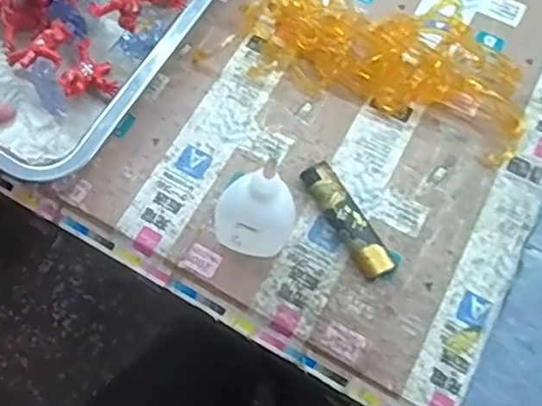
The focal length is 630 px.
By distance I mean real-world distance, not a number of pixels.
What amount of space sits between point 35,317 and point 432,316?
82.2cm

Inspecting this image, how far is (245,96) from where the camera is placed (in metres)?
0.43

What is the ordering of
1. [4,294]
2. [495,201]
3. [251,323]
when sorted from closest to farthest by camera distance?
[251,323]
[495,201]
[4,294]

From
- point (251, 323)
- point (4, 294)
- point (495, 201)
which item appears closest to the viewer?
point (251, 323)

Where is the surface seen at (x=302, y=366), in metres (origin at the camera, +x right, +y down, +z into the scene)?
(0.016, 0.095, 0.374)

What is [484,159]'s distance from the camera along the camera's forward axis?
17.04 inches

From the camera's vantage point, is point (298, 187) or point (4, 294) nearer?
point (298, 187)

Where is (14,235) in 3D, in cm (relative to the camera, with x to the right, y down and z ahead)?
(-45.8, 5.8, 107.0)

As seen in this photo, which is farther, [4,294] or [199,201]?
[4,294]

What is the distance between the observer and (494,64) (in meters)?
0.46

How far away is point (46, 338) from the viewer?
101.9cm

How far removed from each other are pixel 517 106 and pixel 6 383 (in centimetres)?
87.6

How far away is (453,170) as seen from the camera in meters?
0.43

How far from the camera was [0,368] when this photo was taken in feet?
3.25

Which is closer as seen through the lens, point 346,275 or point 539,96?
point 346,275

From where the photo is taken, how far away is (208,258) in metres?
0.38

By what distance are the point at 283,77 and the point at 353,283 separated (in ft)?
0.49

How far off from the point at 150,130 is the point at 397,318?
0.631 ft

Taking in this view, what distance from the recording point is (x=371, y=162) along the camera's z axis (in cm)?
42.4

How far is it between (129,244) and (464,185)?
215 mm

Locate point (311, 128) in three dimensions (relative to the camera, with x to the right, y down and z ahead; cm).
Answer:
(2.5, -4.9, 42.7)

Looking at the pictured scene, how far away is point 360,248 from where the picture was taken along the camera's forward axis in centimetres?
38.6

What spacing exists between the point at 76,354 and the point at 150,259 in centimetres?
72.2
